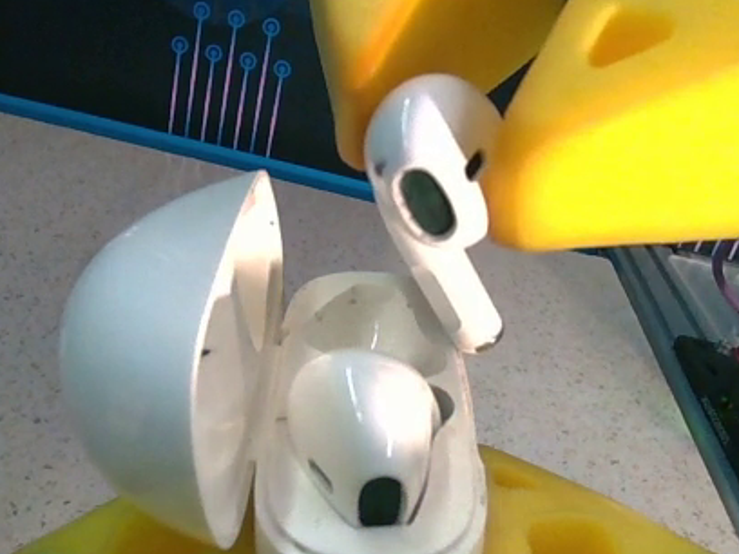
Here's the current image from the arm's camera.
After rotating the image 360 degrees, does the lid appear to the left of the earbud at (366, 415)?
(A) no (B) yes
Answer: (B) yes
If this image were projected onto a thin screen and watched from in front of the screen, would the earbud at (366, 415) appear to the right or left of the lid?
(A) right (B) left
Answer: (A) right
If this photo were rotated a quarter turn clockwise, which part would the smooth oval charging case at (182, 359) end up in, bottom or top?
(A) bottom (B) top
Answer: (B) top
